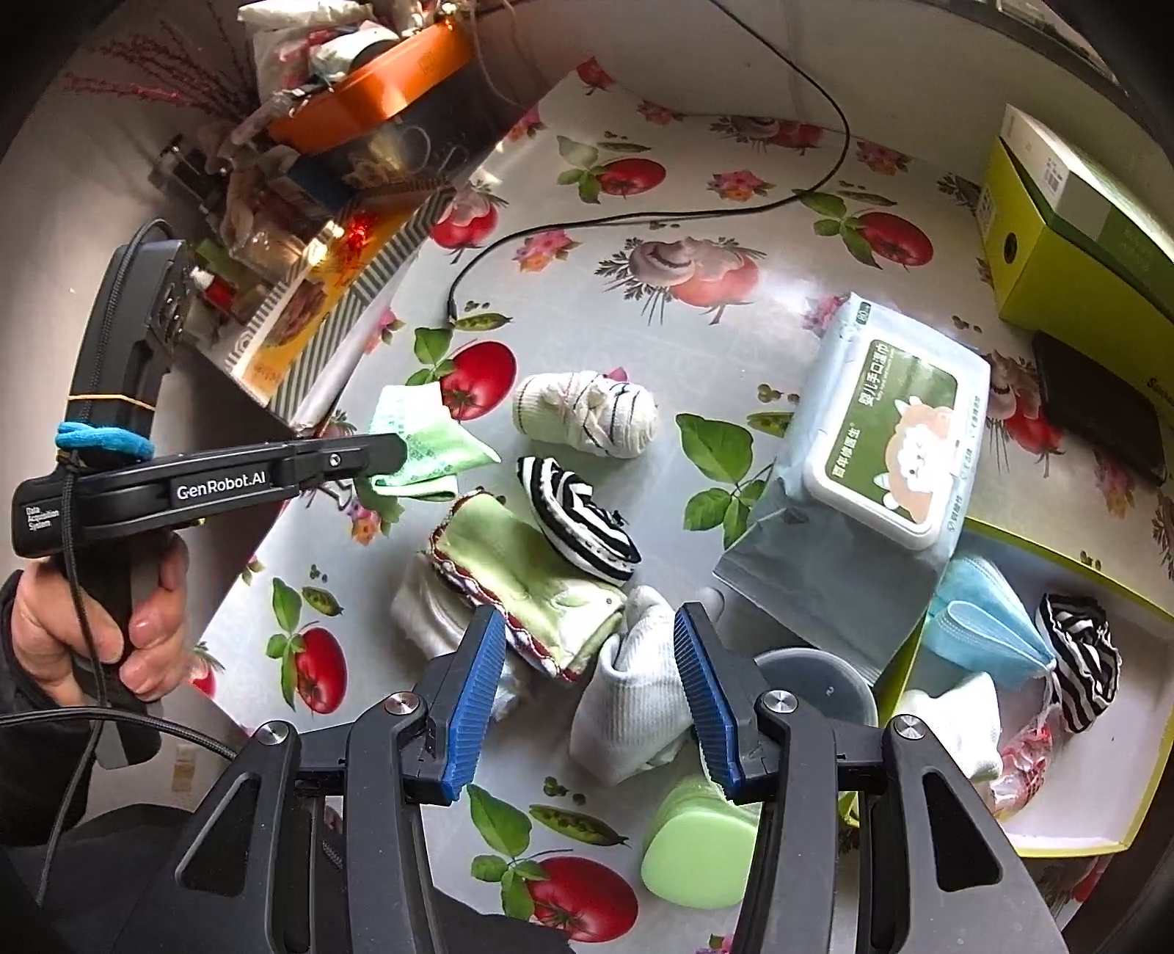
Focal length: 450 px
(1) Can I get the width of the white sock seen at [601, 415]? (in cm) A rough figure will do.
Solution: About 4 centimetres across.
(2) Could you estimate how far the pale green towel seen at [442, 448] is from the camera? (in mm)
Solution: Its depth is about 208 millimetres.
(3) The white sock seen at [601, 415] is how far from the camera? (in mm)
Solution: Estimated at 232 millimetres.
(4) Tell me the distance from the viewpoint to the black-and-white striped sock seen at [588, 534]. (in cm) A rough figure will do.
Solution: The camera is 21 centimetres from the black-and-white striped sock seen at [588, 534].
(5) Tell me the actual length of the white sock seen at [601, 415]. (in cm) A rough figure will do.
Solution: About 8 centimetres, I think.
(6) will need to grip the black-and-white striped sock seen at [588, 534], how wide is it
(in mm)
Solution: It measures about 29 millimetres.
